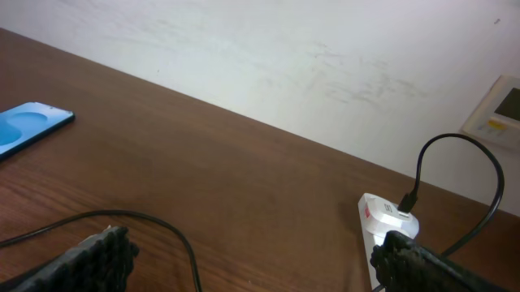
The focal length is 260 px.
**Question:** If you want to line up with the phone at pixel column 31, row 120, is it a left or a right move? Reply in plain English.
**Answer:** I'm going with left.

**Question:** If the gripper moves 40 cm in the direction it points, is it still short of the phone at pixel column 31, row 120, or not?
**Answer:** Nope

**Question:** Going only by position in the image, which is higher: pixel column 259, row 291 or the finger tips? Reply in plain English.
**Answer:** In the image, the finger tips appear higher than pixel column 259, row 291.

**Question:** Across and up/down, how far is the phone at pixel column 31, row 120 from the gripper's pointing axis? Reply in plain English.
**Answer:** You'd move 33.2 cm to the left and 5.4 cm down.

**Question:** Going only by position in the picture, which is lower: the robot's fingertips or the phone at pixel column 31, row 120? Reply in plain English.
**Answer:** The robot's fingertips are lower in the picture.

